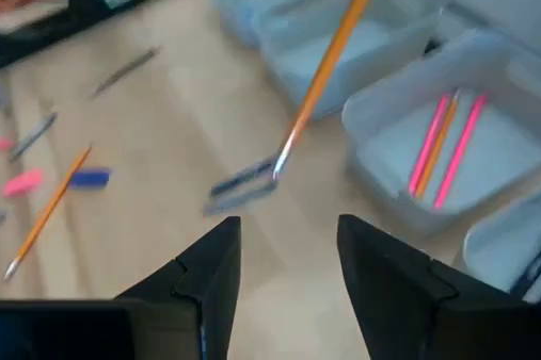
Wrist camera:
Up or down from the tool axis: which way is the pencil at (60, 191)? down
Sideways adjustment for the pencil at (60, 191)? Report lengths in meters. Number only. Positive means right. -0.257
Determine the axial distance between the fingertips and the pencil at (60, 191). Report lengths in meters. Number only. 0.300
